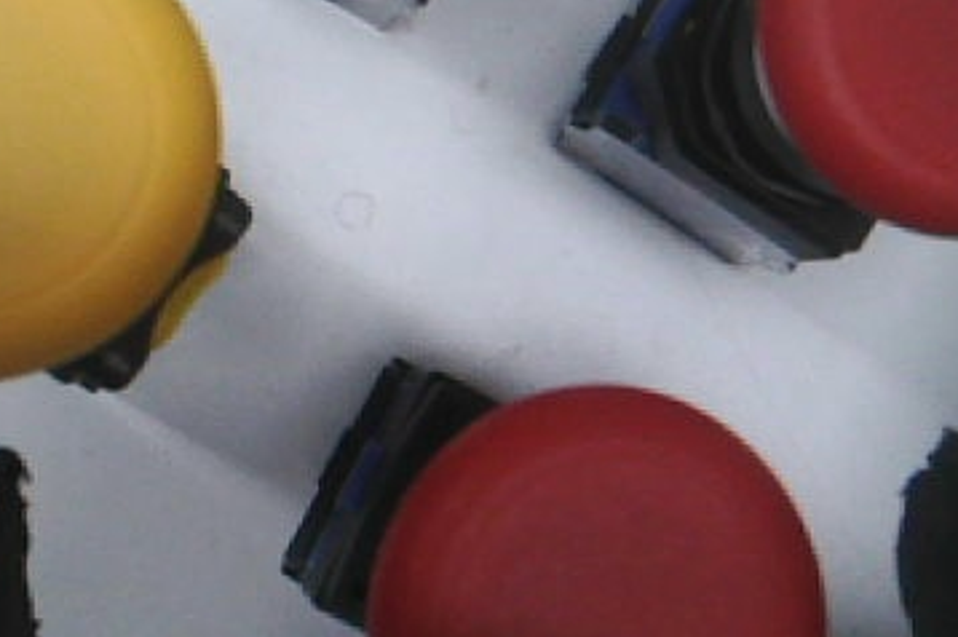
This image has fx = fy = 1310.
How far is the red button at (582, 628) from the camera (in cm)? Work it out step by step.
Actual span ≈ 3.7 cm
Edge pixels: (367, 628), (822, 628)
Span in the image = 822 − 367 = 455 px
Distance from the camera = focal length × actual span ÷ span in the image = 1310 × 3.7 ÷ 455 = 10.7 cm
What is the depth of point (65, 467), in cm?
17.0
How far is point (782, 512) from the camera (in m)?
0.109
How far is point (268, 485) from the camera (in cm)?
17.4
